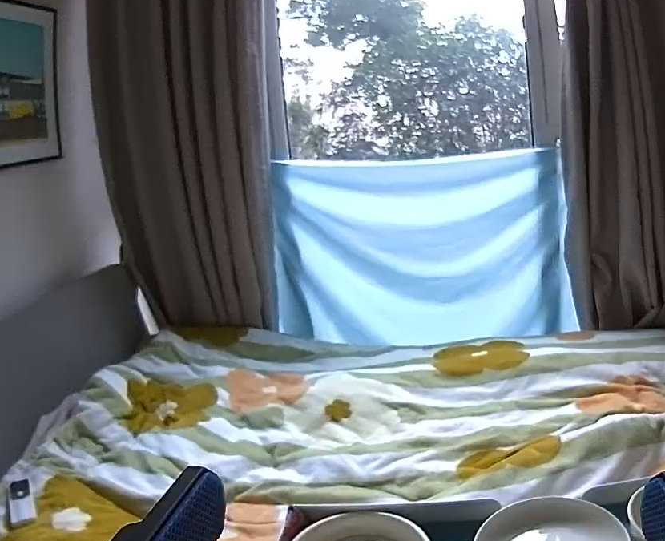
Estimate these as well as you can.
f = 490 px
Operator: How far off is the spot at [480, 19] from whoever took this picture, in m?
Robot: Its depth is about 1.522m.
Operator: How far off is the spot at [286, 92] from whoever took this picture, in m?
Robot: Its depth is about 1.686m.
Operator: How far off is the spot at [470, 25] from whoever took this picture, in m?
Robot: Its depth is about 1.532m.
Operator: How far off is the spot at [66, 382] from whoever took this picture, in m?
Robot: Its depth is about 1.228m.
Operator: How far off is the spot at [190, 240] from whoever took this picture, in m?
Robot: Its depth is about 1.665m.
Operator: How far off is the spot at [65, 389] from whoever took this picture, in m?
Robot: Its depth is about 1.211m.
